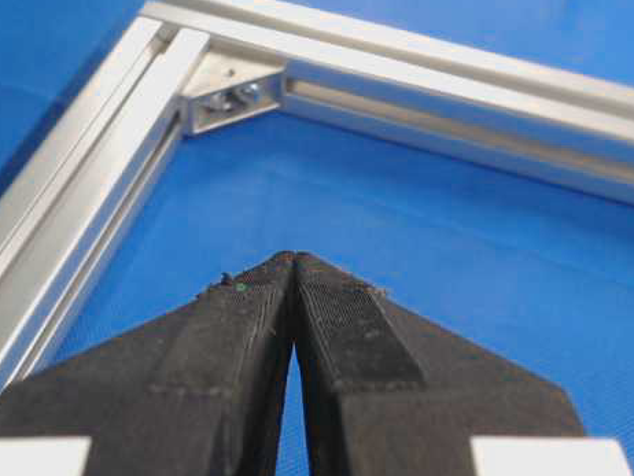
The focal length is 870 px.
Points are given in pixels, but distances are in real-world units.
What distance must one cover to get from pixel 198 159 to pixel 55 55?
8.0cm

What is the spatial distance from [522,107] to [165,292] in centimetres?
13.5

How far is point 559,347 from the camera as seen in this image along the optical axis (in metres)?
0.273

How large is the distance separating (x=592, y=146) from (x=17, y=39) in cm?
22.3

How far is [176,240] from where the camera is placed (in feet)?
0.935

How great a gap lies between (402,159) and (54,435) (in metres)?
0.259

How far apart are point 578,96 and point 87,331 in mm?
185

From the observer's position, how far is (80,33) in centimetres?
35.0

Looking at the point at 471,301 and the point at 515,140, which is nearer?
the point at 471,301

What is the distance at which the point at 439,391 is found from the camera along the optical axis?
0.249 feet

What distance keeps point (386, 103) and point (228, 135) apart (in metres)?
0.059

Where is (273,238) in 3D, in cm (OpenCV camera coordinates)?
(-1.4, 0.0, 28.9)

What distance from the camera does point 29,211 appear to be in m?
0.252

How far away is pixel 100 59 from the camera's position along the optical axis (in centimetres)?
34.0

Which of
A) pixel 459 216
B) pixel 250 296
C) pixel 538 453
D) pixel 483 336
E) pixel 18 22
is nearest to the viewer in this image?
pixel 538 453

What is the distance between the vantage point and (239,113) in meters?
0.318

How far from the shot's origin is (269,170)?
310mm

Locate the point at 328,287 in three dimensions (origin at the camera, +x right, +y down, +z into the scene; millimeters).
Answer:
(2, 7, 123)

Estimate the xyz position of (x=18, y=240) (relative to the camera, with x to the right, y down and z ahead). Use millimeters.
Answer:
(-85, 1, 245)

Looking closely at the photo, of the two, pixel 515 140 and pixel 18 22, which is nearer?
pixel 515 140

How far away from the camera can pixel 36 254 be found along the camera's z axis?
243mm

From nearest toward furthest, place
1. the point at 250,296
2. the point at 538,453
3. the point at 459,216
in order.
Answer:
the point at 538,453
the point at 250,296
the point at 459,216

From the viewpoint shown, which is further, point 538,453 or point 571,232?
point 571,232
